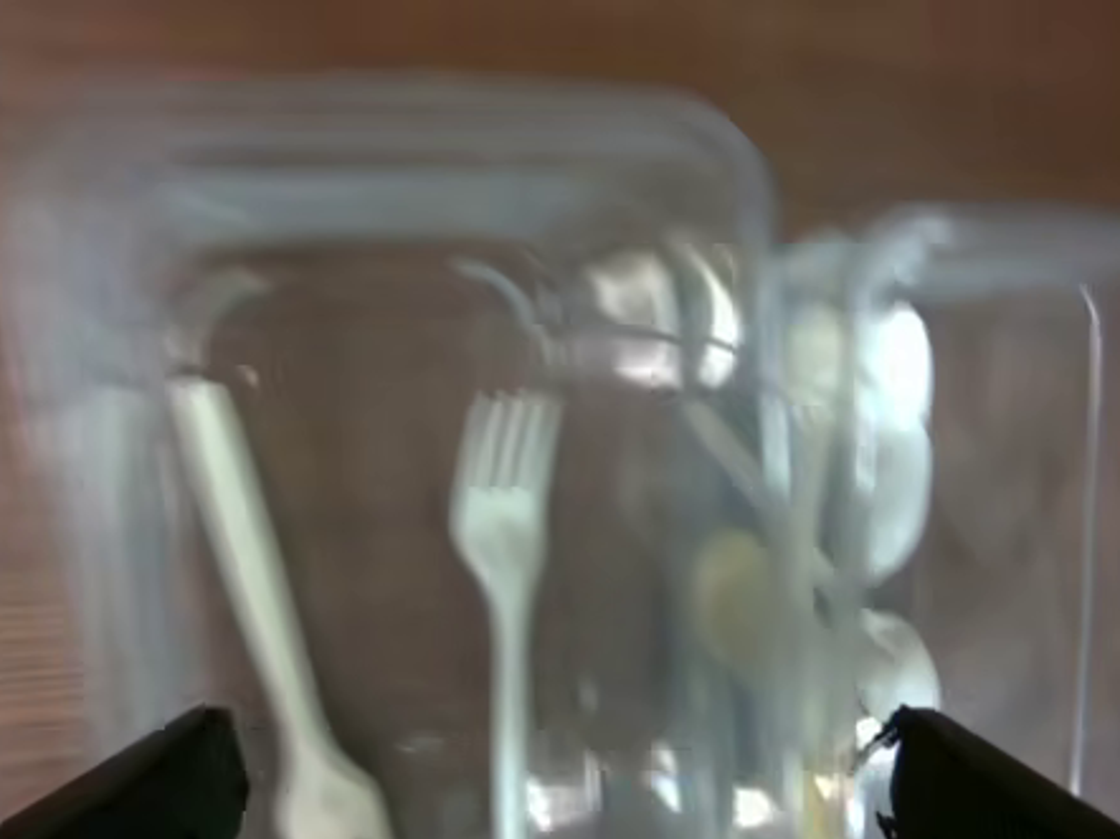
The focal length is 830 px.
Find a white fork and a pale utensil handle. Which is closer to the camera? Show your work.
White fork: pixel (335, 837), depth: about 24.2 cm
Pale utensil handle: pixel (206, 414), depth: about 21.8 cm
Depths: 21.8 < 24.2
Closer: pale utensil handle
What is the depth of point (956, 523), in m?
0.329
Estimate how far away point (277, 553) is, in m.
0.228
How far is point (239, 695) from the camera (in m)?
0.228
